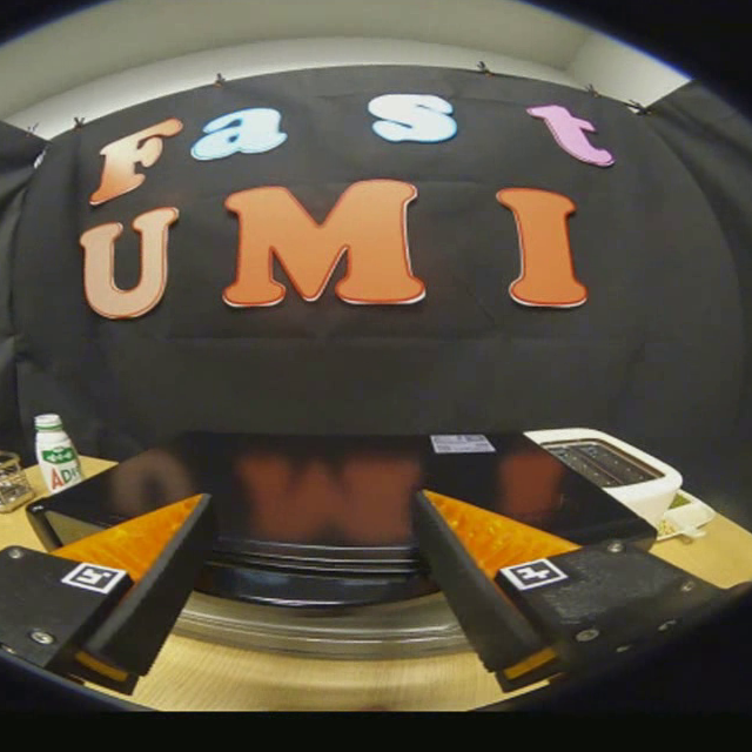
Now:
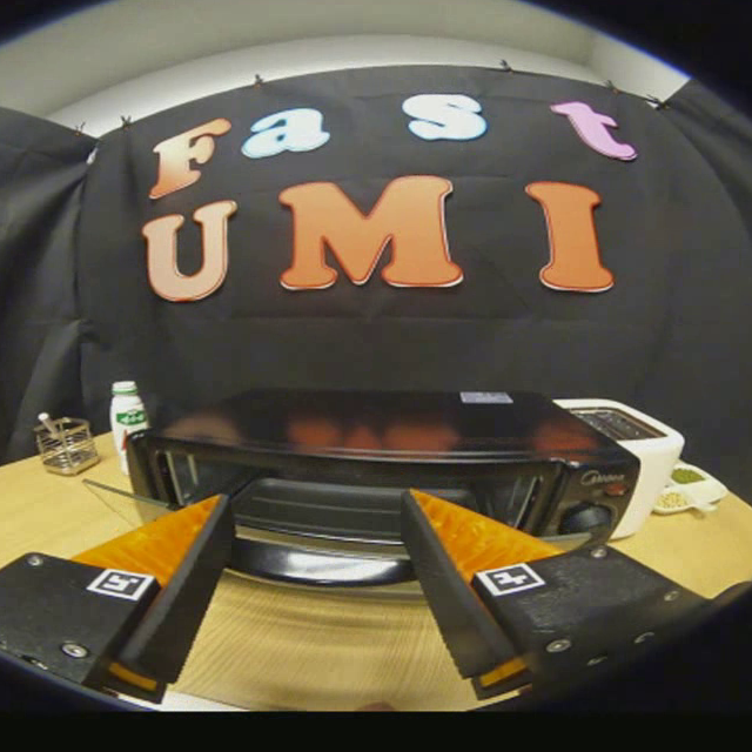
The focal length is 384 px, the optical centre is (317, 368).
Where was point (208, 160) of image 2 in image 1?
[154, 163]
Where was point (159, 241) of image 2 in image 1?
[96, 251]
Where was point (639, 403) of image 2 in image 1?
[618, 429]
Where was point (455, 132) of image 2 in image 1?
[422, 134]
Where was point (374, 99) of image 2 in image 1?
[338, 98]
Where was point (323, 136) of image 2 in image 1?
[279, 137]
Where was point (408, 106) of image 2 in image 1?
[374, 106]
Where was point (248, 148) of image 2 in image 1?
[198, 150]
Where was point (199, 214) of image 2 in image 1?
[138, 222]
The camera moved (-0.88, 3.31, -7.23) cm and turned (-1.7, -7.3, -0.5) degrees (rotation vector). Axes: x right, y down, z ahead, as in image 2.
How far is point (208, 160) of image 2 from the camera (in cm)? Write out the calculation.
In image 1: (154, 163)
Lens distortion: too large to triangulate
Estimated depth: about 84.9 cm
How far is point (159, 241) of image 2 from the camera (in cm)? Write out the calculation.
In image 1: (96, 251)
Lens distortion: too large to triangulate
Estimated depth: about 93.2 cm
